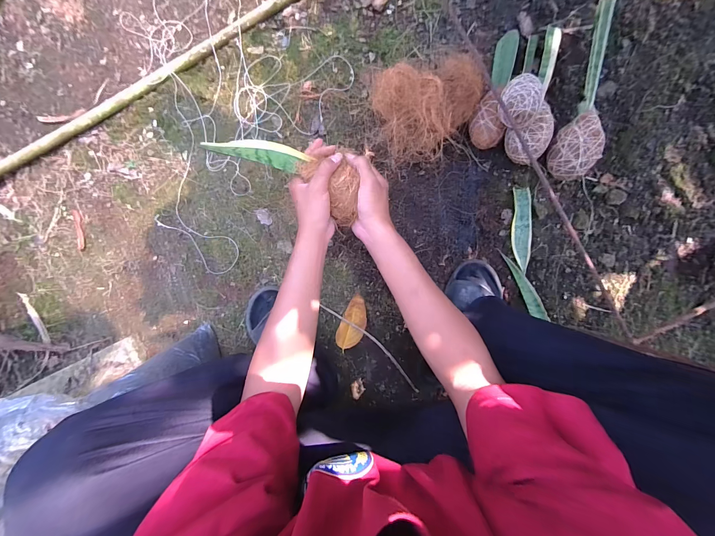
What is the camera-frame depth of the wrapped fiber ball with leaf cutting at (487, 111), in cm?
58.5
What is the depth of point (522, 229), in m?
0.602
